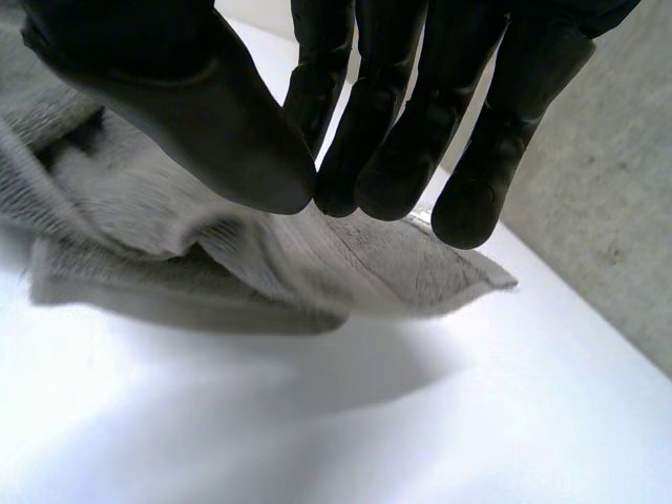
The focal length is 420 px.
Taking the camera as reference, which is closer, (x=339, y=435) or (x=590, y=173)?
(x=339, y=435)

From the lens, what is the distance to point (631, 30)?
54.2 centimetres

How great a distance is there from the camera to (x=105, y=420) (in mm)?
183

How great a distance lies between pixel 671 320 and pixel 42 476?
2.188ft

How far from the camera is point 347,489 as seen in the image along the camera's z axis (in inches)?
8.44

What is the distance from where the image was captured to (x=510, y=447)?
29.7 centimetres

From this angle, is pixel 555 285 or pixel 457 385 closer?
pixel 457 385

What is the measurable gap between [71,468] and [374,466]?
5.86 inches

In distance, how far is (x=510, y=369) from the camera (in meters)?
0.38

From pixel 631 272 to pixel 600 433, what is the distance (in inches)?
11.17

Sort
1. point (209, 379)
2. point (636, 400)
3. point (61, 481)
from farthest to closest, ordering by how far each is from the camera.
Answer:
1. point (636, 400)
2. point (209, 379)
3. point (61, 481)

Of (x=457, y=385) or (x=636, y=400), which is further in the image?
(x=636, y=400)

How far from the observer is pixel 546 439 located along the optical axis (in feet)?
1.07

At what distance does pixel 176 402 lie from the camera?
205mm

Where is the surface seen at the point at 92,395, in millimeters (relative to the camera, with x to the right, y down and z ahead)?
(-110, 68, 189)

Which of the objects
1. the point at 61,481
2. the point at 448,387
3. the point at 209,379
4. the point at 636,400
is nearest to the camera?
the point at 61,481

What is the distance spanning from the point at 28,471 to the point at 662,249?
668 millimetres

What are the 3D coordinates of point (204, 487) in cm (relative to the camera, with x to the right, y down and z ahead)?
(-5.7, 10.6, 18.1)

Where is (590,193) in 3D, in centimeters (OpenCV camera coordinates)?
(37.0, -7.9, 58.7)

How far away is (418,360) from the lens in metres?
0.32

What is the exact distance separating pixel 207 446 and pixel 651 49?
67.4 cm

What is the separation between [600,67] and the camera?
1.864ft

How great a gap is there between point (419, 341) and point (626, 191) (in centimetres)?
42.2
